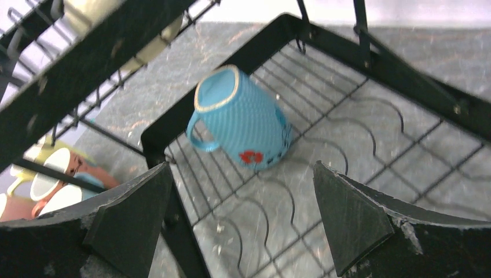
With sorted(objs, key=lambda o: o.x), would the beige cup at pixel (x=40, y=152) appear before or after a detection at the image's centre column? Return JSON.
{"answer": "before"}
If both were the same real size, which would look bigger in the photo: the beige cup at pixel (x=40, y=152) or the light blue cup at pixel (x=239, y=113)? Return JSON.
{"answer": "the light blue cup"}
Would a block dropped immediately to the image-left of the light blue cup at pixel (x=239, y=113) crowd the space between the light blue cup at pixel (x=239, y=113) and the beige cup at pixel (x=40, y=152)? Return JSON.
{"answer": "yes"}
